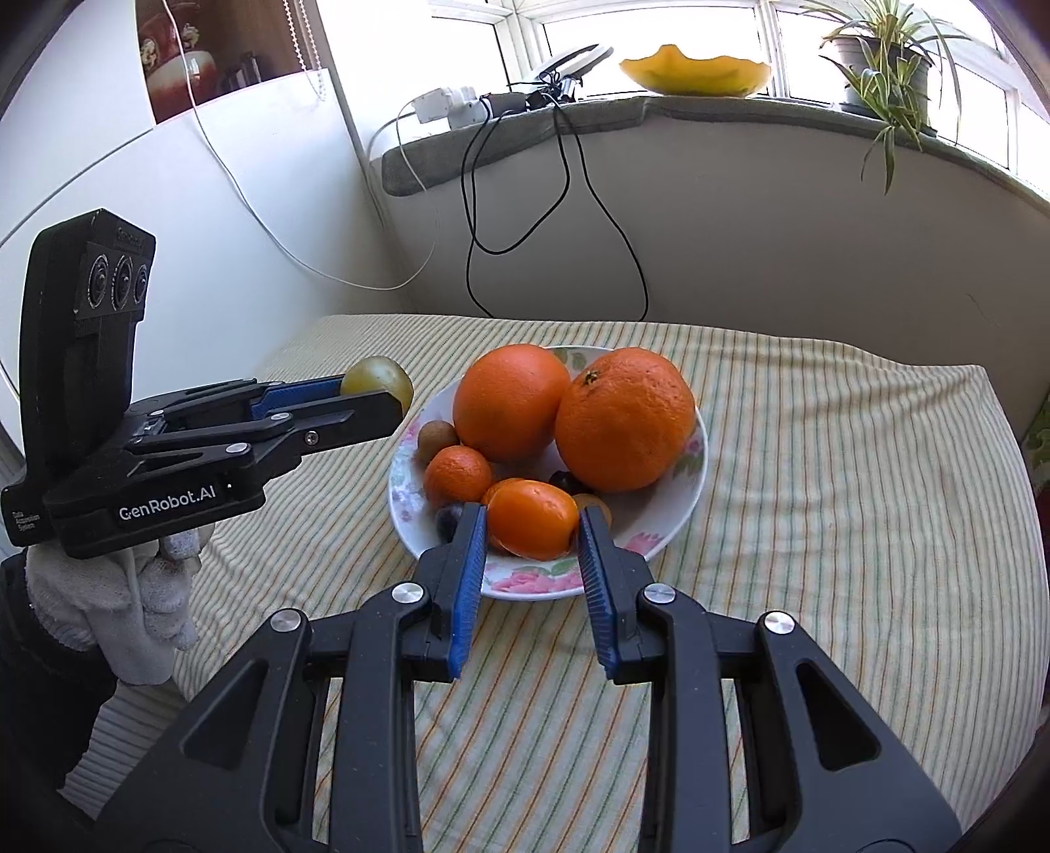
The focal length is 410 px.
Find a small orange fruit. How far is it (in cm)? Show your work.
Pixel: (457, 475)
Endpoints: (423, 478), (491, 470)
Span in pixels = √((491 - 423)² + (478 - 470)²) = 68 px
Actual span ≈ 3.5 cm
Depth = focal length × actual span / span in pixels = 410 × 3.5 / 68 = 21.1 cm
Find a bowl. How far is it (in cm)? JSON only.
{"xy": [647, 516], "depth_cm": 18.1}
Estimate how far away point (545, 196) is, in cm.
46.3
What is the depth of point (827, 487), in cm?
18.0
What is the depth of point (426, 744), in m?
0.13
